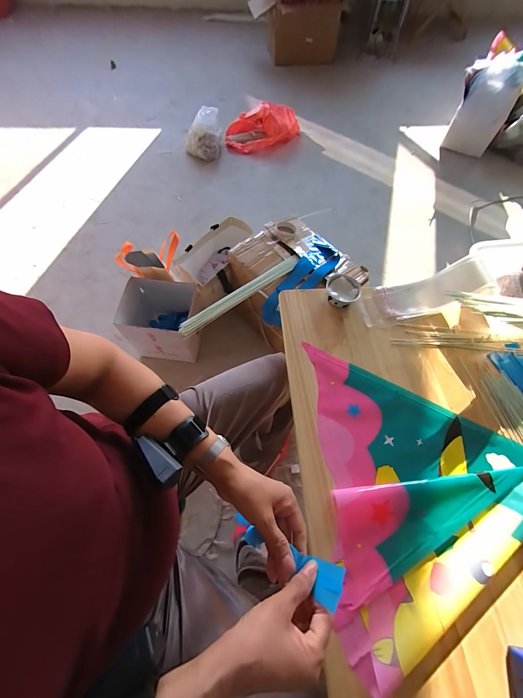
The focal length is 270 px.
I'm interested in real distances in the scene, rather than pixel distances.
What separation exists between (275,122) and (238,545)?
94.88 inches

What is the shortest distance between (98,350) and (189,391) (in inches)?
10.16

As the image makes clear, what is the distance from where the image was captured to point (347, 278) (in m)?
0.68

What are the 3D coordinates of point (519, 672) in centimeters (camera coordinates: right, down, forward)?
(36.6, 45.8, 38.8)

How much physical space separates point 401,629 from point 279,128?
2417 millimetres

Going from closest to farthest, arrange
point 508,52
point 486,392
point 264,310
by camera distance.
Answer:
point 486,392, point 264,310, point 508,52

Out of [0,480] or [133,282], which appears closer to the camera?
[0,480]

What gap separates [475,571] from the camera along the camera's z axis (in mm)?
437

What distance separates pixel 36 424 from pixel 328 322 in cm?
57.0

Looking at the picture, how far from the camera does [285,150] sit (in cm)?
195.9

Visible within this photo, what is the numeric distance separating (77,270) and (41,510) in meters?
1.53

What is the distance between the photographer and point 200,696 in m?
0.23

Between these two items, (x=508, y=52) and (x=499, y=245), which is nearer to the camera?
(x=499, y=245)

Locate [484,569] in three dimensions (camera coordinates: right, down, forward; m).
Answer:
(0.354, 0.350, 0.435)

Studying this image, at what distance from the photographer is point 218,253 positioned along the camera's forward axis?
4.132ft

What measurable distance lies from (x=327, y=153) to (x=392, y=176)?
1.768 feet

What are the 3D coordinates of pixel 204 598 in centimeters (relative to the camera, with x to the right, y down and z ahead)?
(-9.4, 40.9, 45.0)

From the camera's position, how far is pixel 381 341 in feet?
2.08

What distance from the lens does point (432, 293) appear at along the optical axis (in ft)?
2.22

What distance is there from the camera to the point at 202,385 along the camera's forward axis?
1.946 feet

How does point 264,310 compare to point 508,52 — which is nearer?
point 264,310

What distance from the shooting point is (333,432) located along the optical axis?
0.54 meters

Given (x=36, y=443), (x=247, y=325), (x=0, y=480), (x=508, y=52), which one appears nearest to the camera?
(x=0, y=480)
